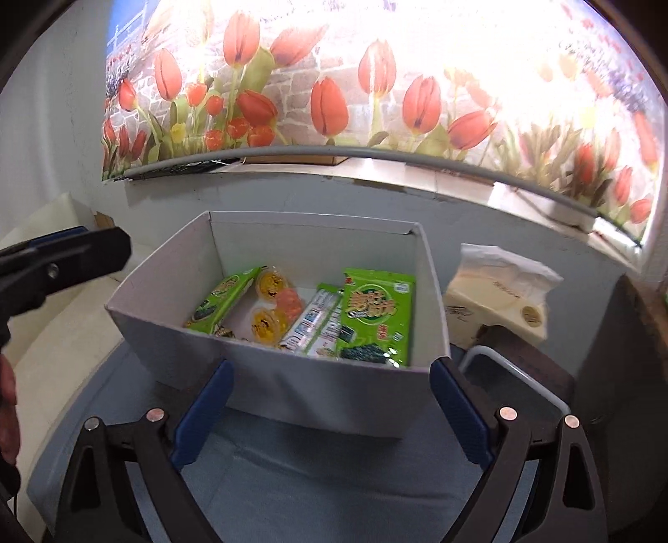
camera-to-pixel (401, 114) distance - 311 millimetres
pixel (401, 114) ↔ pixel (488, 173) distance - 166 millimetres
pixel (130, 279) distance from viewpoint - 203 millimetres
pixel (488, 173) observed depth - 323 millimetres
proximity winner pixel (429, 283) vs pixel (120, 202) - Pixel (429, 283)
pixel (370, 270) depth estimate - 281 millimetres
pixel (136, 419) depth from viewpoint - 197 millimetres
